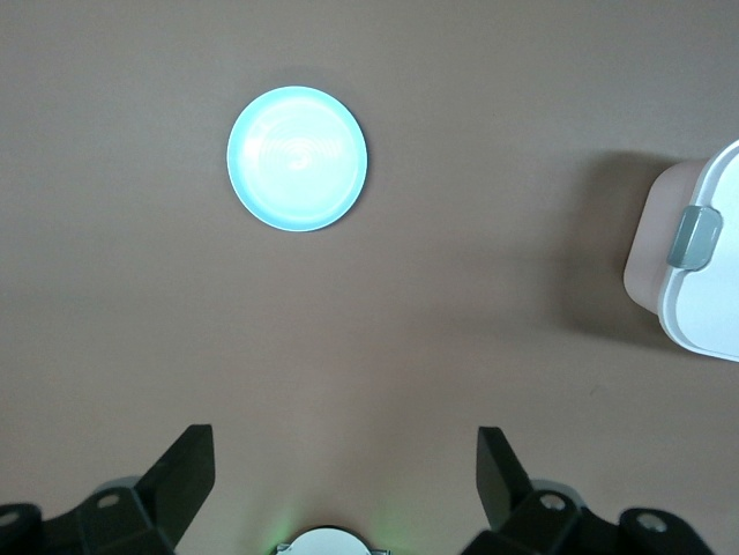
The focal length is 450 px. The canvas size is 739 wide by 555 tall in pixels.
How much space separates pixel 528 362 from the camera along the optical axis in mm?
654

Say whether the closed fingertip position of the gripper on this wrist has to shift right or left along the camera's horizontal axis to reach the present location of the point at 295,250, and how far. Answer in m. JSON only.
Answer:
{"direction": "left", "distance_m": 0.099}

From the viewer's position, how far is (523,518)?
0.10 metres

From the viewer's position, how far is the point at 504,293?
633 mm

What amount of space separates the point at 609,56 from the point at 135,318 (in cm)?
74.1

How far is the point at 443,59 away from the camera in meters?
0.57

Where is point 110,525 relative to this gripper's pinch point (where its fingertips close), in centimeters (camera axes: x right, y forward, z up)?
(-4.6, -7.0, 1.0)

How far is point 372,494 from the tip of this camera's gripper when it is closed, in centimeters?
60.9

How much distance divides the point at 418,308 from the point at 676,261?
31.4 cm

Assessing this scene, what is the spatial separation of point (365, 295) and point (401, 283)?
0.05 metres

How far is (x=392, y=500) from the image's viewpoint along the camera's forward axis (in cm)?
70.9

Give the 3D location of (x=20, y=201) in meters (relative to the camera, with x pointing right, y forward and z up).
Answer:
(-0.498, 0.626, 0.114)

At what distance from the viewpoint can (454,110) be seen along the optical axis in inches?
22.97

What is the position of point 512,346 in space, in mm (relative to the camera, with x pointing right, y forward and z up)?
(202, 649, -93)

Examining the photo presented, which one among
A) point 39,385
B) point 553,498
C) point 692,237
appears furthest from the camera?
point 39,385

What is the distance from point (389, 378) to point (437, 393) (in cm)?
7.5

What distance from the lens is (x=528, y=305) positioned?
636mm

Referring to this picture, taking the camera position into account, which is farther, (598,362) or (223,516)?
(223,516)

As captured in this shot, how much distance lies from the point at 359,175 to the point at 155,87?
0.29 meters

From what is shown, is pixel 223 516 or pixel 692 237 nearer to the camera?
pixel 692 237

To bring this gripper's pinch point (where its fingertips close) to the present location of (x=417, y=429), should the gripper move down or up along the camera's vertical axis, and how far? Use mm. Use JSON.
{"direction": "down", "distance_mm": 162}

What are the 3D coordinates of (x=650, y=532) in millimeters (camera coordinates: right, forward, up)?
(58, 93, -52)

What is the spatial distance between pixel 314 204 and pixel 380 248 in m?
0.11

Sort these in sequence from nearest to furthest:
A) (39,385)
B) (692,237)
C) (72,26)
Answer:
1. (692,237)
2. (72,26)
3. (39,385)

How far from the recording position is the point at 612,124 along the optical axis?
22.88 inches

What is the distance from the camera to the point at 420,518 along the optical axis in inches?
28.12

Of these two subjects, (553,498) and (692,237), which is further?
(692,237)
